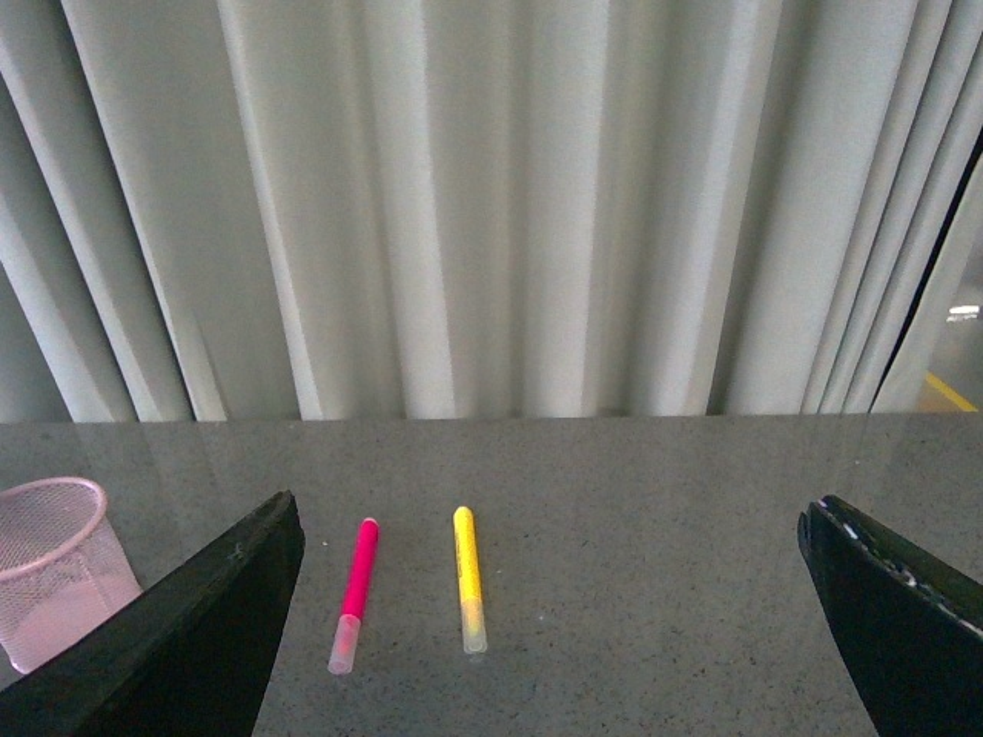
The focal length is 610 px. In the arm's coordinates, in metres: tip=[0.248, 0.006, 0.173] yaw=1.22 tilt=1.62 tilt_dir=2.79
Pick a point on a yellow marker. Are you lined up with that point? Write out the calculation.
Yellow marker: at (469, 579)
Spot straight below the gripper: below the picture
Offset right in the picture ≈ -0.034 m
Offset up in the picture ≈ 0.255 m
Picture right, in the arm's axes = (cos(yaw), sin(yaw)) = (cos(1.22), sin(1.22)) = (0.344, 0.939)
Picture up, in the arm's axes = (-sin(yaw), cos(yaw)) = (-0.939, 0.344)
Move = offset right · picture right + offset up · picture up = -0.034 · (0.344, 0.939) + 0.255 · (-0.939, 0.344) = (-0.251, 0.056) m
Target = tip + move = (0.248, 0.006) + (-0.251, 0.056) = (-0.003, 0.062) m
Length of the move = √((-0.251)² + 0.056²) = 0.257 m
Lined up (within 0.02 m)? 0.257 ≥ 0.02, so no
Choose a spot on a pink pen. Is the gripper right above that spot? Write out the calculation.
Pink pen: at (354, 607)
Spot straight below the gripper: below the picture
Offset right in the picture ≈ -0.114 m
Offset up in the picture ≈ 0.229 m
Picture right, in the arm's axes = (cos(yaw), sin(yaw)) = (cos(1.22), sin(1.22)) = (0.344, 0.939)
Picture up, in the arm's axes = (-sin(yaw), cos(yaw)) = (-0.939, 0.344)
Move = offset right · picture right + offset up · picture up = -0.114 · (0.344, 0.939) + 0.229 · (-0.939, 0.344) = (-0.254, -0.028) m
Target = tip + move = (0.248, 0.006) + (-0.254, -0.028) = (-0.006, -0.022) m
Length of the move = √((-0.254)² + (-0.028)²) = 0.256 m
Lined up (within 0.02 m)? 0.256 ≥ 0.02, so no
